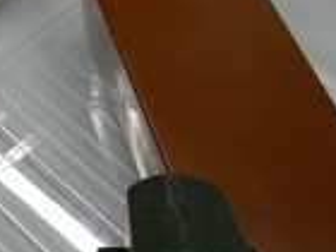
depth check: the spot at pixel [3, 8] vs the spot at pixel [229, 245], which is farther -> the spot at pixel [3, 8]
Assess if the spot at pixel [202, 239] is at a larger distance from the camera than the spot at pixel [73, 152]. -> no
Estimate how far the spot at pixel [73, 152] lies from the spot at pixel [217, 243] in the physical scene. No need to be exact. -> 122 mm
